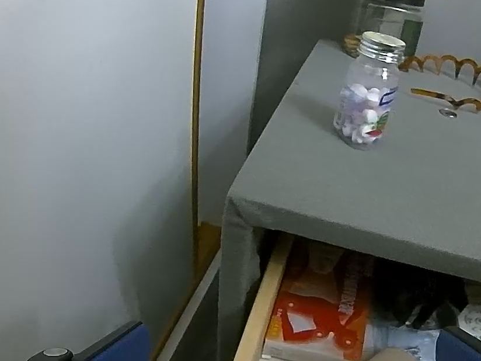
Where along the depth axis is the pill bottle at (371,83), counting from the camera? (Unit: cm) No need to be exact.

Roughly 31 cm

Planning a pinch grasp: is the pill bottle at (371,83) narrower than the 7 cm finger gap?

Yes

